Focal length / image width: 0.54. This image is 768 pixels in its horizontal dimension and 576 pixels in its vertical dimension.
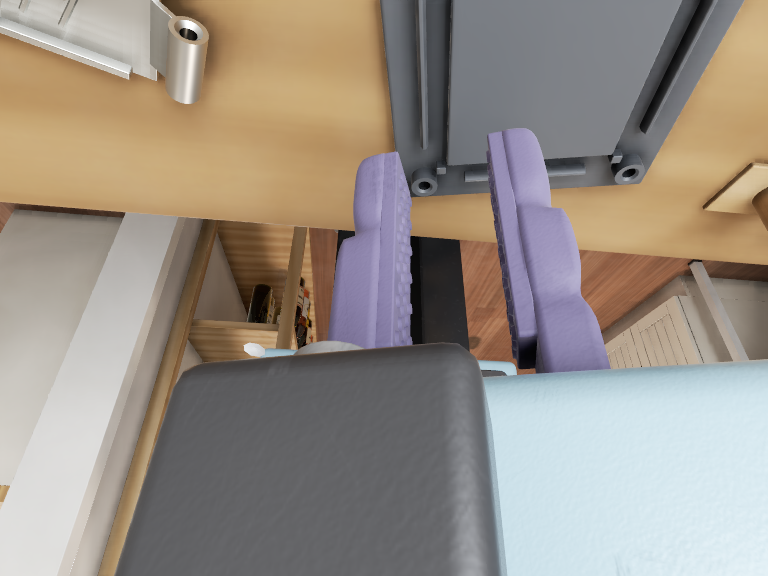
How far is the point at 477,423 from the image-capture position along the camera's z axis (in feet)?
0.113

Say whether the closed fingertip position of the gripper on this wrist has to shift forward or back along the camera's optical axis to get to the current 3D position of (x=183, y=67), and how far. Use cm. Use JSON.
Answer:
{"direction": "forward", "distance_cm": 2.4}

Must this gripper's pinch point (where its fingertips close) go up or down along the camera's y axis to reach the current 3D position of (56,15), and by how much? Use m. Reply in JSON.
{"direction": "up", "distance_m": 0.057}

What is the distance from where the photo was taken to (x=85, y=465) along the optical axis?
756 millimetres

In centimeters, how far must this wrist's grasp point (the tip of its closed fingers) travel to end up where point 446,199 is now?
10.4

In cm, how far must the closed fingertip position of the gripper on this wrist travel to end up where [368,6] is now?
6.5

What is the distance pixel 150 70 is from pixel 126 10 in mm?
21

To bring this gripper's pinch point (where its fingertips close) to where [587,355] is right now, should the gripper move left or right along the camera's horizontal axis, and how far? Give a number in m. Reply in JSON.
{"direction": "right", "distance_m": 0.026}

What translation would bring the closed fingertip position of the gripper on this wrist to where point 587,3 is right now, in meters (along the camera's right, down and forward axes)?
(0.055, -0.054, 0.013)

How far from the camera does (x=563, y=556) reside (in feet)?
0.146

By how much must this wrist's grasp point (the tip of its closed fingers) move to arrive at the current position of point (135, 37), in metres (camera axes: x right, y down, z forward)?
(-0.089, -0.053, 0.028)

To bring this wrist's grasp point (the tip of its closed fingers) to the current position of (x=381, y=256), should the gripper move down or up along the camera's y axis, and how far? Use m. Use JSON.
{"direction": "down", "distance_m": 0.024}

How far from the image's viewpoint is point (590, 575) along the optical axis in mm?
43

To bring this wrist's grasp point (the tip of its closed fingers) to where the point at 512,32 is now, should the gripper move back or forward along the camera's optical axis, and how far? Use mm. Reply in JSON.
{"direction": "forward", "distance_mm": 21}

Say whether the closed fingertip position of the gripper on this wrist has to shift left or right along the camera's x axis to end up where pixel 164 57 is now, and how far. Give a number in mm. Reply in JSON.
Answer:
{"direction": "left", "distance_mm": 81}

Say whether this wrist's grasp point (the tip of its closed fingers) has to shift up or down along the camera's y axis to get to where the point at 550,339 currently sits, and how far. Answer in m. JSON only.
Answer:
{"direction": "down", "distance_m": 0.039}

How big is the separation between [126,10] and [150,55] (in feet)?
0.049

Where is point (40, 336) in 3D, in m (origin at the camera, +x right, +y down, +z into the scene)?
(-1.027, 0.145, 1.279)

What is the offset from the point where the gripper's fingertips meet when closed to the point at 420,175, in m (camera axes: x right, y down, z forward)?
(0.010, -0.019, 0.074)

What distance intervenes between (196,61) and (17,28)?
0.060 meters
